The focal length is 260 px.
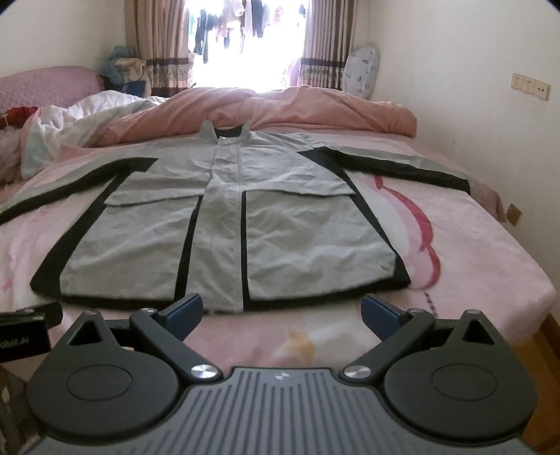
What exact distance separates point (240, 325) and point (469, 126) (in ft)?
5.534

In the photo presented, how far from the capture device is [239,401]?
0.046m

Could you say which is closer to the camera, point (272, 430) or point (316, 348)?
point (272, 430)

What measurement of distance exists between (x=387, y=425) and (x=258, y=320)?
18.5cm

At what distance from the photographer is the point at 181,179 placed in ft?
1.400

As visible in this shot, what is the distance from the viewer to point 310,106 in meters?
1.019

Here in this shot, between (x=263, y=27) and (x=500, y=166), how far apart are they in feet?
10.067

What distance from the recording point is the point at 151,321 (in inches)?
2.97

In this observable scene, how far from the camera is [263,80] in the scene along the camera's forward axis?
303.1 cm

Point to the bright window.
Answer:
(248, 37)

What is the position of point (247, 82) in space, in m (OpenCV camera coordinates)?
(-0.492, -1.972, 3.043)

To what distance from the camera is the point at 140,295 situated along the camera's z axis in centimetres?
22.4

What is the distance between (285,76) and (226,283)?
10.447 ft

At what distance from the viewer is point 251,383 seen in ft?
0.171

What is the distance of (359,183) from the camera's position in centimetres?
55.6

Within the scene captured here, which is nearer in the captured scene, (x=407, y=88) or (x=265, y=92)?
(x=265, y=92)

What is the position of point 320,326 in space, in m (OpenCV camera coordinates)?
(0.030, 0.081, 0.213)
